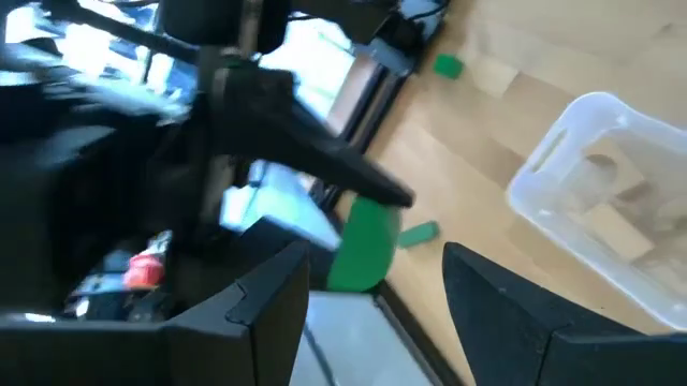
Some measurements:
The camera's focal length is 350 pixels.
[request] Would moving the gripper 0.5 in in its pointing direction leave it still before the green block?
A. Yes B. No
[reply] A. Yes
[request] What lateral offset do the fingertips have to make up to be aligned with the green block?
[reply] 0.1 in left
